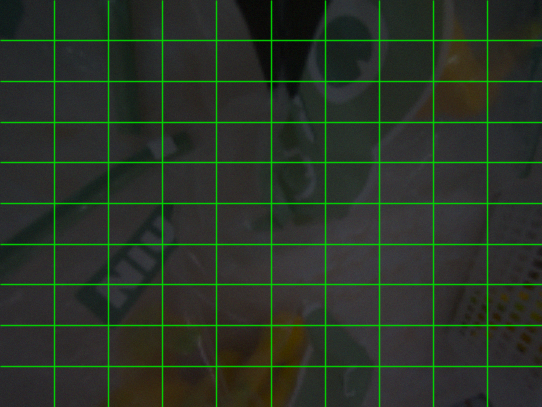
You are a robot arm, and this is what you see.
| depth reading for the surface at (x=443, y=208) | 23 centimetres. |
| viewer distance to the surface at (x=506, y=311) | 21 centimetres. |
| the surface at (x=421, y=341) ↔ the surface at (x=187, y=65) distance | 36 centimetres. |
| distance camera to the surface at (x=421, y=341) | 27 centimetres. |
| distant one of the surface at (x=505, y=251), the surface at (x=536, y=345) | The surface at (x=505, y=251). |
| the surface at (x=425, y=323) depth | 27 centimetres. |
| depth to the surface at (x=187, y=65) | 15 centimetres. |
